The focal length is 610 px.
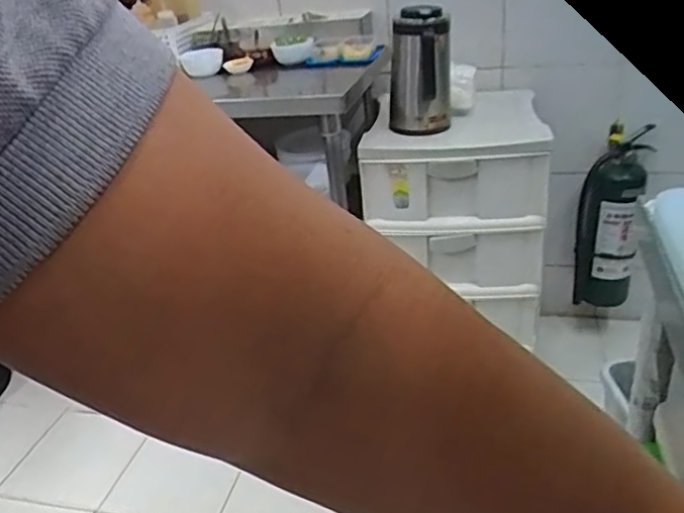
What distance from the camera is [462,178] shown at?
53.38 inches

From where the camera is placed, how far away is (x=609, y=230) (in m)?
1.715

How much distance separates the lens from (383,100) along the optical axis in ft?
5.254

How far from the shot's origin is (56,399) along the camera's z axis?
6.027 ft

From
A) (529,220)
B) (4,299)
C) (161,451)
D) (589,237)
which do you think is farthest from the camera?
(589,237)

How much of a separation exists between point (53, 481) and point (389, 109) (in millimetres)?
1291

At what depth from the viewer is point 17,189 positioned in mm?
130

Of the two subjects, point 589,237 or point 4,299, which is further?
point 589,237

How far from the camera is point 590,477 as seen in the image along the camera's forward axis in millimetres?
192

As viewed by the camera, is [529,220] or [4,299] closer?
[4,299]

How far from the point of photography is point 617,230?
67.21 inches

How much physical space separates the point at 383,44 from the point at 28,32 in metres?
1.530

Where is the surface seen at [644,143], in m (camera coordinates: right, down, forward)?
(0.849, -0.317, 1.707)

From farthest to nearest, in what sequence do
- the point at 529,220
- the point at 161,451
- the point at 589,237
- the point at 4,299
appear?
the point at 589,237 > the point at 161,451 > the point at 529,220 > the point at 4,299

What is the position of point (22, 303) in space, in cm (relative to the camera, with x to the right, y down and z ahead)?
(-7.2, 1.1, 13.6)

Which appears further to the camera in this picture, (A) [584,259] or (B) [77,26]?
(A) [584,259]

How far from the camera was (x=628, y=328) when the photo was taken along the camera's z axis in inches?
77.06

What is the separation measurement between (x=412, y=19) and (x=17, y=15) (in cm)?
143.4

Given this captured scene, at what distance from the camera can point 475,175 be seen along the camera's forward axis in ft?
4.424

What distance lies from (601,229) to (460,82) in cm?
58.7

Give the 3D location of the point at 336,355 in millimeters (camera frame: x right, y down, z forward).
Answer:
(-1, 27, 167)

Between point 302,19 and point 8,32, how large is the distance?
5.152ft

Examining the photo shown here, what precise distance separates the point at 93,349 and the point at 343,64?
1461mm
